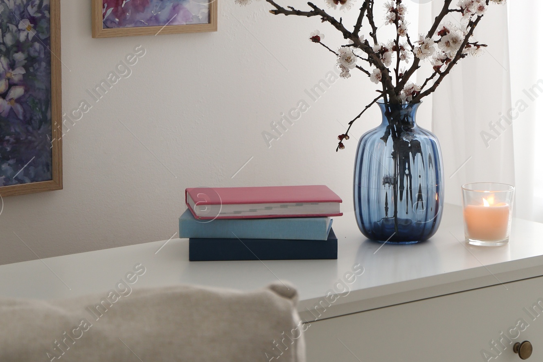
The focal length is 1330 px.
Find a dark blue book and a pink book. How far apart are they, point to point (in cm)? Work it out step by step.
Dark blue book: pixel (262, 248), depth ≈ 174.9 cm
Pink book: pixel (264, 201), depth ≈ 173.9 cm
Difference in the image plane ≈ 6.3 cm
Depth difference = 174.9 - 173.9 = 1.0 cm
Total distance = sqrt(difference in the image plane^2 + depth difference^2) = sqrt(6.3^2 + 1.0^2) = 6.4 cm
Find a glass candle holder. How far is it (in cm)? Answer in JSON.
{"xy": [487, 213], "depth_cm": 180.1}
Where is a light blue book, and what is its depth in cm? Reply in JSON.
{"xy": [253, 228], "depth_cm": 174.6}
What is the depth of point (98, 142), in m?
1.909
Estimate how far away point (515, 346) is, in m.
1.765
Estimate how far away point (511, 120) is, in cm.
208.5
